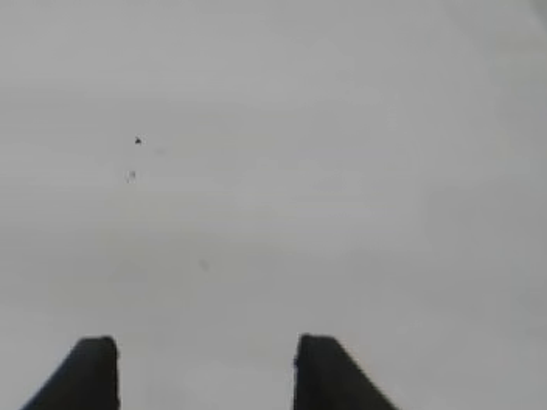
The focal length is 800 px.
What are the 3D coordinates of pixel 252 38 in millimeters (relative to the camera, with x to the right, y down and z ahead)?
(-12, -91, 441)

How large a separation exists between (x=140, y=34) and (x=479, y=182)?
0.196m

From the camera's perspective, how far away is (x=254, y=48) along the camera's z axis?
1.435 ft

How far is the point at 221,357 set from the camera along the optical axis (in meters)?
0.354

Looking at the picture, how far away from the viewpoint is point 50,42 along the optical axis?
1.428 ft

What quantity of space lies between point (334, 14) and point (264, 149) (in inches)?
3.81

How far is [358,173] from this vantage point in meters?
0.400

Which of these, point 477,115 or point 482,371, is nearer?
point 482,371

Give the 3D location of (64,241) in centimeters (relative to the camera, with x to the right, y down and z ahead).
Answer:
(-10.0, 1.8, 37.9)

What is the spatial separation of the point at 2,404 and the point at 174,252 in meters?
0.103

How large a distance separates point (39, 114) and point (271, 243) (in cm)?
14.1

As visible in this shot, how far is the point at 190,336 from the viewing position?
0.358 meters

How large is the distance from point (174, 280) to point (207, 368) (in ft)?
0.147

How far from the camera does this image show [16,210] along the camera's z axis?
0.386m

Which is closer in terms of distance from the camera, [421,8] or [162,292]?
[162,292]

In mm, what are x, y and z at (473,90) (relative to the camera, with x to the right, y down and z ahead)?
(103, -59, 428)

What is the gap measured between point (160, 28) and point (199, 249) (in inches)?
5.42

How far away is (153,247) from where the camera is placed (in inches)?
14.90

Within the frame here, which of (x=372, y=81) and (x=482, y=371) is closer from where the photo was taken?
(x=482, y=371)

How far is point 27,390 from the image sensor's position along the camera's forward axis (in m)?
0.344

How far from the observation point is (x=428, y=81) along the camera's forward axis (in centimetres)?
42.9
